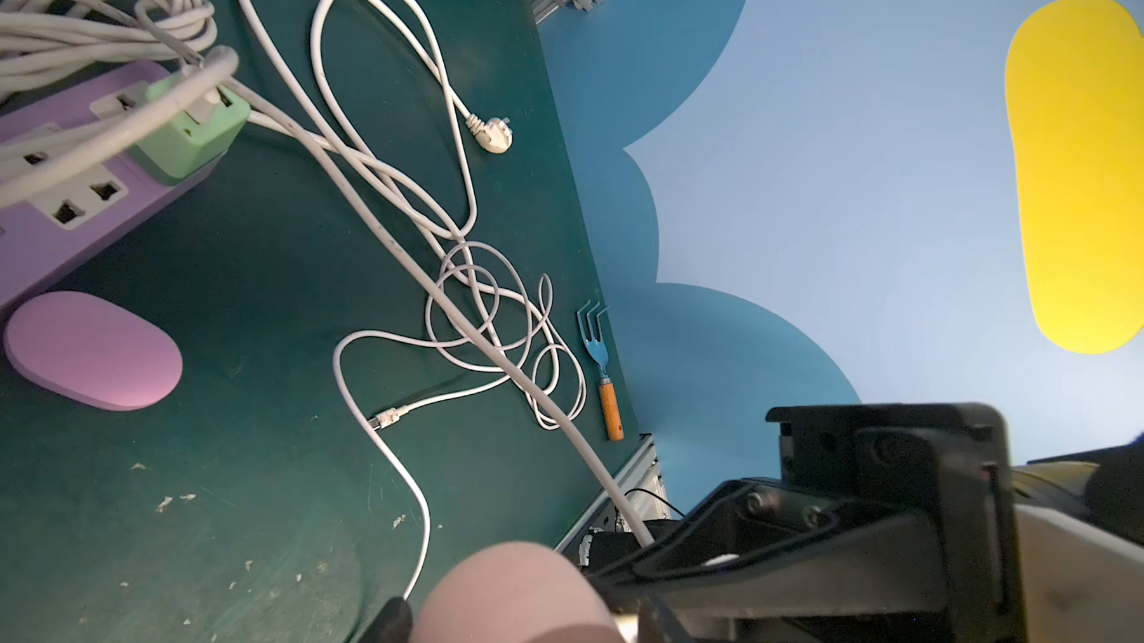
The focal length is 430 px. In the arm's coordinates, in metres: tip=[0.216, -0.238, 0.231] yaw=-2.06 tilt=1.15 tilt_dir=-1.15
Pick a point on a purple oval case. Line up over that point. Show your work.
Purple oval case: at (84, 348)
Going straight down, the gripper lands at: (526, 604)
Error right in the image ≈ -0.059 m
Error up in the image ≈ 0.084 m
Image right, in the arm's axes = (cos(yaw), sin(yaw)) = (cos(-2.06), sin(-2.06)) = (-0.470, -0.883)
Image up, in the arm's axes = (-sin(yaw), cos(yaw)) = (0.883, -0.470)
Move = error right * image right + error up * image up = -0.059 * (-0.470, -0.883) + 0.084 * (0.883, -0.470) = (0.102, 0.013) m
Target = tip + move = (0.216, -0.238) + (0.102, 0.013) = (0.318, -0.225) m
Distance to move = sqrt(0.102^2 + 0.013^2) = 0.103 m
Lined up before moving (within 0.02 m)? 0.103 >= 0.02, so no
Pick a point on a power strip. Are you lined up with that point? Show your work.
Power strip: at (100, 202)
Going straight down, the gripper lands at: (526, 604)
Error right in the image ≈ -0.070 m
Error up in the image ≈ 0.144 m
Image right, in the arm's axes = (cos(yaw), sin(yaw)) = (cos(-2.06), sin(-2.06)) = (-0.470, -0.883)
Image up, in the arm's axes = (-sin(yaw), cos(yaw)) = (0.883, -0.470)
Move = error right * image right + error up * image up = -0.070 * (-0.470, -0.883) + 0.144 * (0.883, -0.470) = (0.160, -0.006) m
Target = tip + move = (0.216, -0.238) + (0.160, -0.006) = (0.376, -0.244) m
Distance to move = sqrt(0.160^2 + (-0.006)^2) = 0.160 m
Lined up (within 0.02 m)? 0.160 >= 0.02, so no
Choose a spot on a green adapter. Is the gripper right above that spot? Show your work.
Green adapter: at (185, 144)
Going straight down, the gripper lands at: (526, 604)
Error right in the image ≈ -0.054 m
Error up in the image ≈ 0.166 m
Image right, in the arm's axes = (cos(yaw), sin(yaw)) = (cos(-2.06), sin(-2.06)) = (-0.470, -0.883)
Image up, in the arm's axes = (-sin(yaw), cos(yaw)) = (0.883, -0.470)
Move = error right * image right + error up * image up = -0.054 * (-0.470, -0.883) + 0.166 * (0.883, -0.470) = (0.172, -0.030) m
Target = tip + move = (0.216, -0.238) + (0.172, -0.030) = (0.388, -0.268) m
Distance to move = sqrt(0.172^2 + (-0.030)^2) = 0.175 m
Lined up (within 0.02 m)? 0.175 >= 0.02, so no
